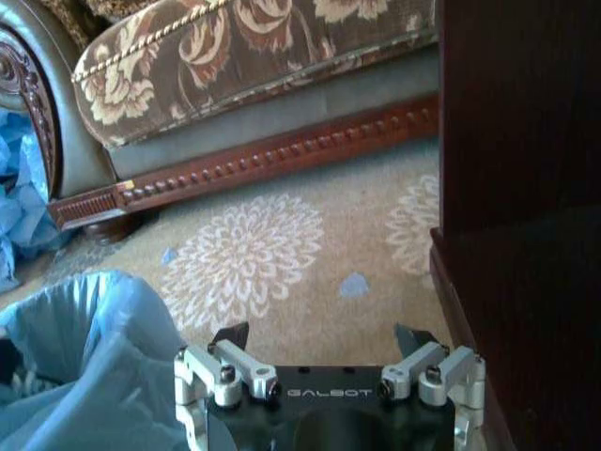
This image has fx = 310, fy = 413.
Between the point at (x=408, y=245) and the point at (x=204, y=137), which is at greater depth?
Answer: point at (x=204, y=137)
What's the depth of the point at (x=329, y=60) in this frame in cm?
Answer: 70.0
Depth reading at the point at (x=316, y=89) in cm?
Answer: 81.2
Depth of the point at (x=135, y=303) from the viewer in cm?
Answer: 28.8
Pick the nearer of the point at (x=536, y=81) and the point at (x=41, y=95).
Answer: point at (x=536, y=81)
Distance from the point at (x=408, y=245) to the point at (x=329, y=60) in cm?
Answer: 36.2
